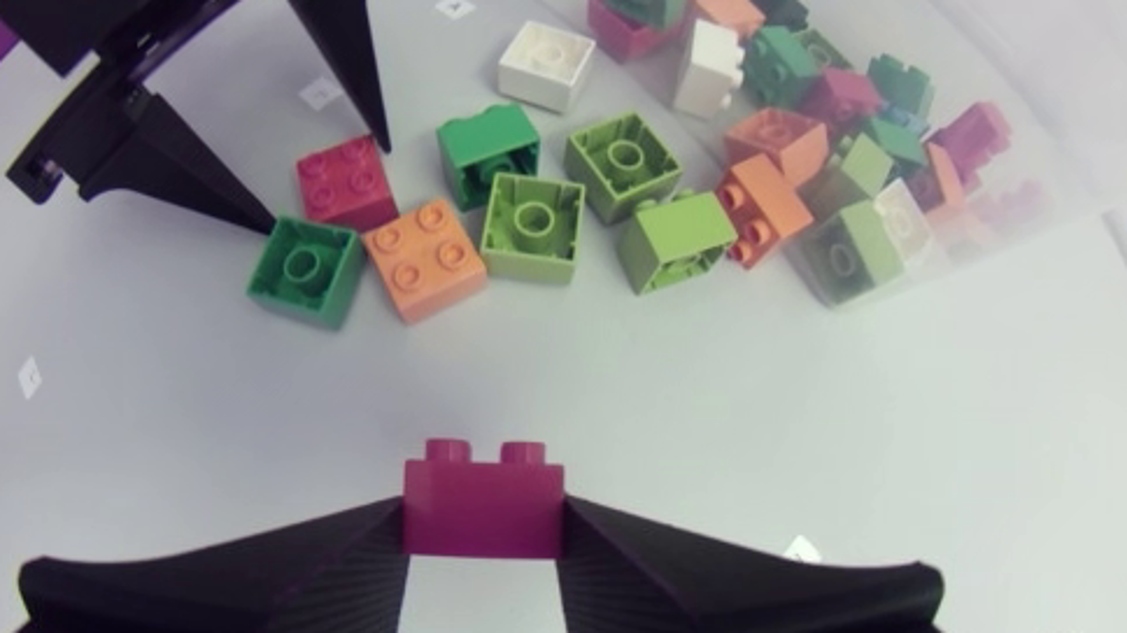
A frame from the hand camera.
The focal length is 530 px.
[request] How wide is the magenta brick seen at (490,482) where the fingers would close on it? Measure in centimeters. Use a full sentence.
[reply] The estimated width of the magenta brick seen at (490,482) is 1.8 centimeters.
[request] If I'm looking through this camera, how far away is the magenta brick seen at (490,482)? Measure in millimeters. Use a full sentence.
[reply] Relative to the camera, the magenta brick seen at (490,482) sits at a depth of 96 millimeters.
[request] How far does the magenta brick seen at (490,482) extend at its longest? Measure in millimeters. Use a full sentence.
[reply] Taking its longest dimension, the magenta brick seen at (490,482) measures about 30 millimeters.
